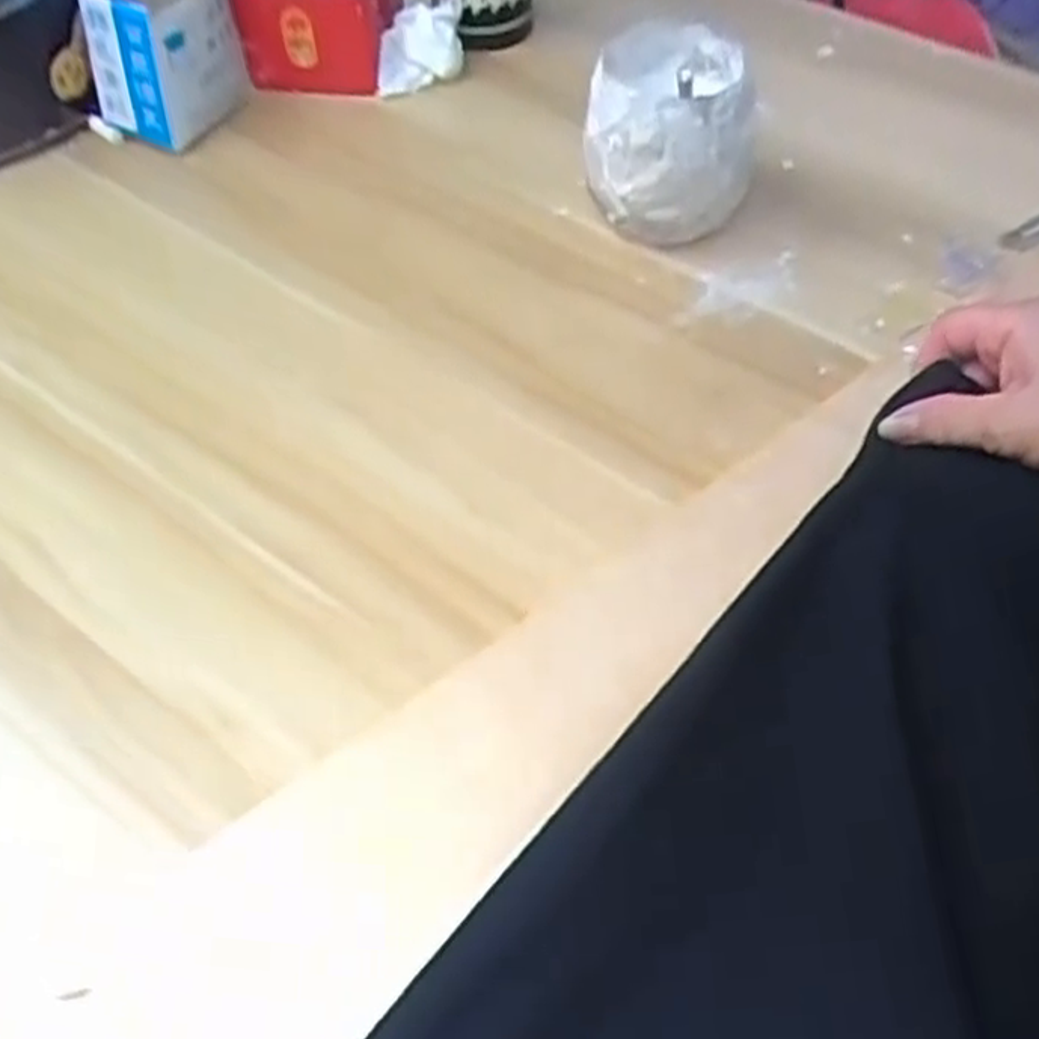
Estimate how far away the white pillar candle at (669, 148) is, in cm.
55.2
